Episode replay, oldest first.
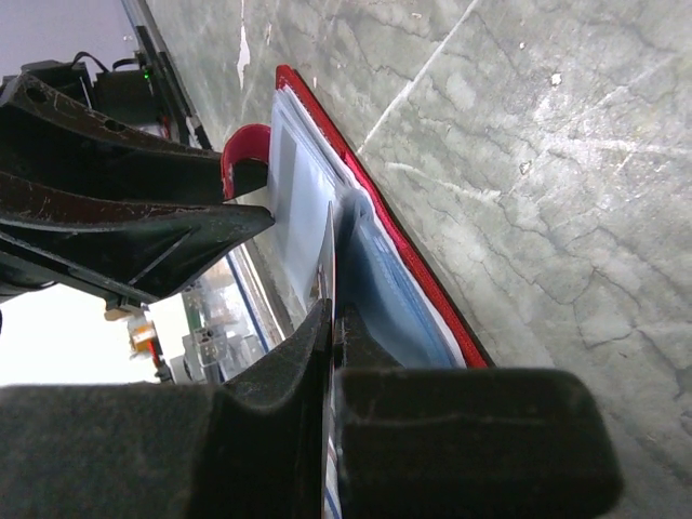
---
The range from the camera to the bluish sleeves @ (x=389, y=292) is 0.136 m.
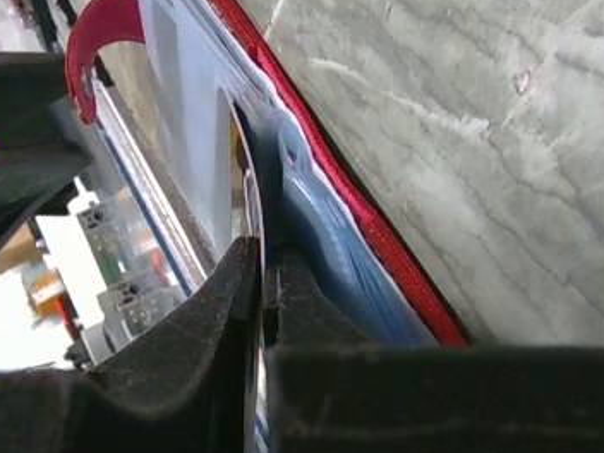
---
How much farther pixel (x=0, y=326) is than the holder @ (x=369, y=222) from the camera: 2.817 m.
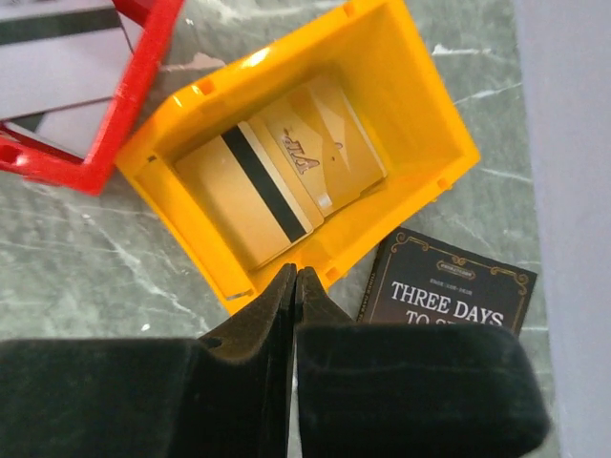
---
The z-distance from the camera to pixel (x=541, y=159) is 0.344 m.
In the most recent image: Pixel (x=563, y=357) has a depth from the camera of 0.363 m.
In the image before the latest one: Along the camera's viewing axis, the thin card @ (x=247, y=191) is 0.159 m out.
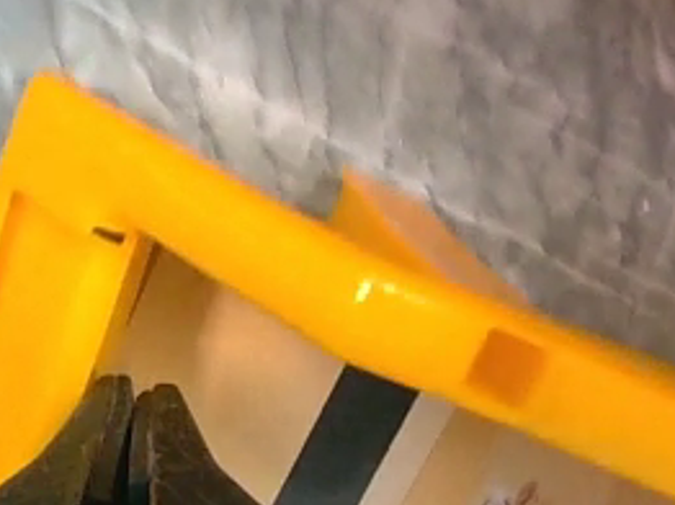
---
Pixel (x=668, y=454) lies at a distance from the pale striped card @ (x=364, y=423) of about 0.076 m.
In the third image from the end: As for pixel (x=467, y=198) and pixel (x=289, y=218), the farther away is pixel (x=289, y=218).
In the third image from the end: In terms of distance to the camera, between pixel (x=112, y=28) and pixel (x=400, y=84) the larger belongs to pixel (x=112, y=28).
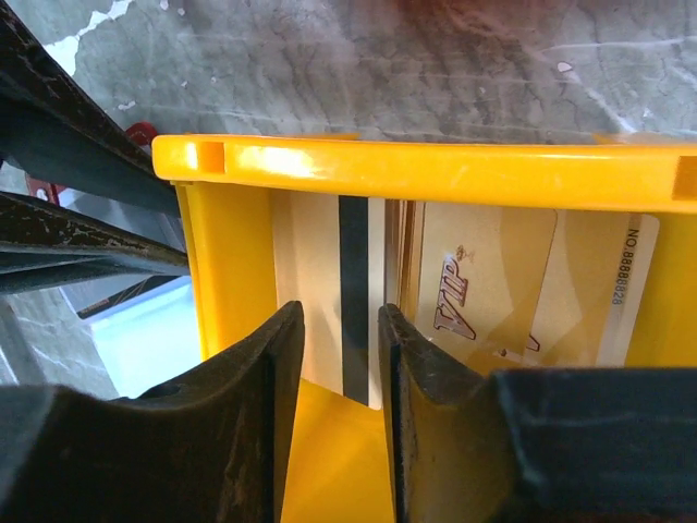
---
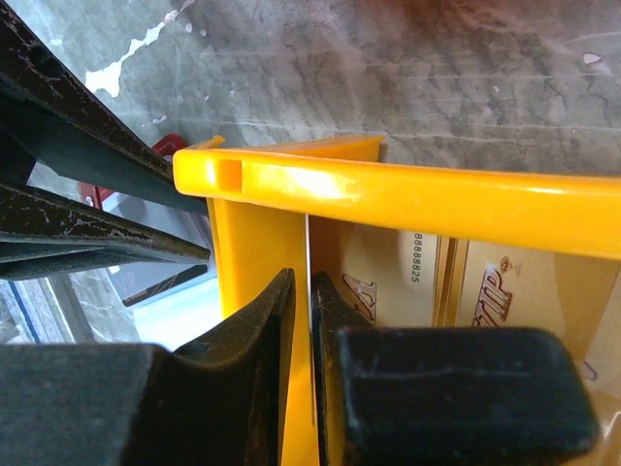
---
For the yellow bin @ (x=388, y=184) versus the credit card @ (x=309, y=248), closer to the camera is the yellow bin.
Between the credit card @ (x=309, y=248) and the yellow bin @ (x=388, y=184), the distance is 0.095 m.
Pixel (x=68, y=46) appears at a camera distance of 0.212 m.
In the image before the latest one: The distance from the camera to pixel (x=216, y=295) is 0.147 m.
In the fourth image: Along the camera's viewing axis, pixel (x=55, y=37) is 0.159 m out.
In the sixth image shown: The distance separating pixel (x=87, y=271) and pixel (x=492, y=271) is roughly 0.265 m.
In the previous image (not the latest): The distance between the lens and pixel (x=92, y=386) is 0.266 m.
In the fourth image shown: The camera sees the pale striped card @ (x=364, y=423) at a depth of 0.174 m.
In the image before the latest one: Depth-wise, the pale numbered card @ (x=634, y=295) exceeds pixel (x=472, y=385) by 0.046 m.
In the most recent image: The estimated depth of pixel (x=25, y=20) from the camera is 0.224 m.
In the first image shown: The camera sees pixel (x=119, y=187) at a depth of 0.230 m.
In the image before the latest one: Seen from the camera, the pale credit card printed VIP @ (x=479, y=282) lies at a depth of 0.140 m.
